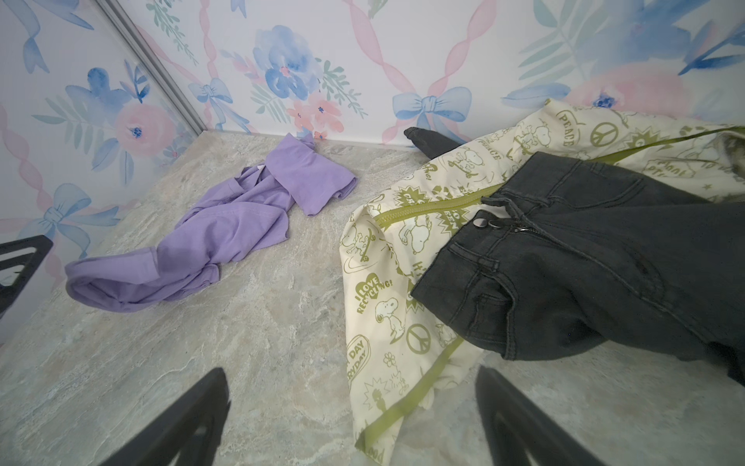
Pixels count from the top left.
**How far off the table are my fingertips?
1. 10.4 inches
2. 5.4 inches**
1

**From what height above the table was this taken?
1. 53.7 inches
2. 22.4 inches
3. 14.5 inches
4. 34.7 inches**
3

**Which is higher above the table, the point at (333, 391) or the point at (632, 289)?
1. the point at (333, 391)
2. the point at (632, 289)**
2

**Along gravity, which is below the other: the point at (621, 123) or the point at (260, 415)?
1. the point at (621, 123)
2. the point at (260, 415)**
2

